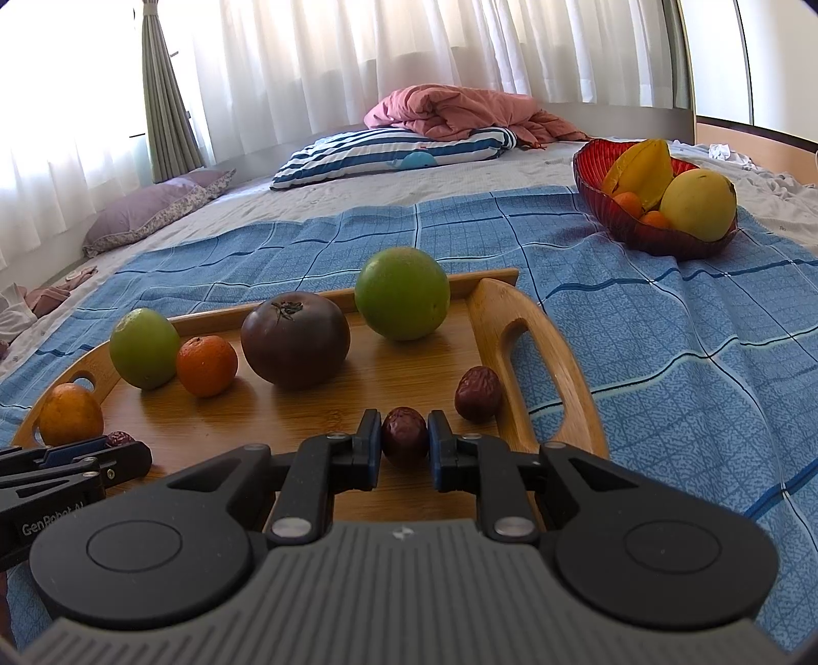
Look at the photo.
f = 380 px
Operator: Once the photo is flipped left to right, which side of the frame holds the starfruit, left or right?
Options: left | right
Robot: left
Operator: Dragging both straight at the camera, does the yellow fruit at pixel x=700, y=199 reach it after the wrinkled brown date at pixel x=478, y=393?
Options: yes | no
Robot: yes
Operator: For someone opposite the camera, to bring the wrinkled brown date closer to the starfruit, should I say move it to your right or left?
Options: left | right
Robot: left
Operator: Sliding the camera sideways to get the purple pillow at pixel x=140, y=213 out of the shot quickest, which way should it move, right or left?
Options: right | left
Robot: right
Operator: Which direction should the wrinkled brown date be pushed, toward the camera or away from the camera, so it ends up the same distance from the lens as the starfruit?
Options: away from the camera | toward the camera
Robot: away from the camera
